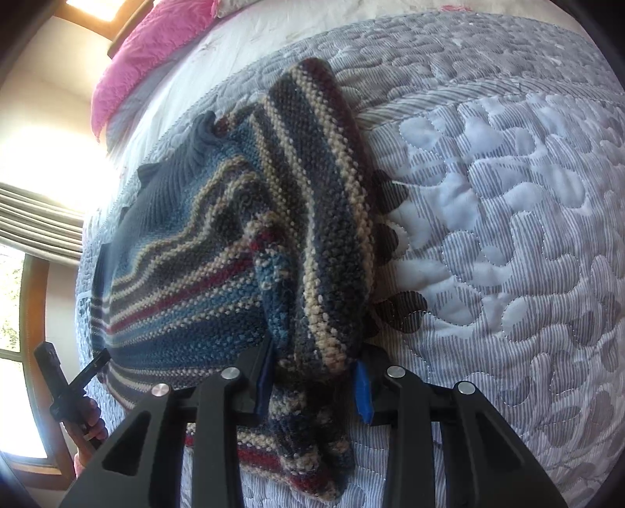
**Question:** How far does the quilt located at (508, 234) sit from the sweater located at (203, 281)?
**Answer:** 16.3 centimetres

**Question:** How far does the point at (381, 135) sit from the point at (265, 336)?
**Answer:** 11.5 centimetres

**Question:** How far does the point at (420, 365) sit from the point at (346, 170)?
**Answer:** 8.9 centimetres

**Question:** How far does the point at (431, 282) sit from the point at (456, 226)?
**Answer:** 2.7 centimetres

**Question:** What depth would a depth sensor at the camera report for the sweater located at (203, 281)?
**Answer:** 13.6 centimetres

**Question:** What's the z-distance of the quilt located at (508, 234) from the camera?
**Answer:** 7.6 centimetres

**Question:** What's the range from the camera to the point at (381, 135)?
**Answer:** 10.9 centimetres

**Question:** How much distance separates the camera from the point at (456, 226)?
**Answer:** 8.9 centimetres

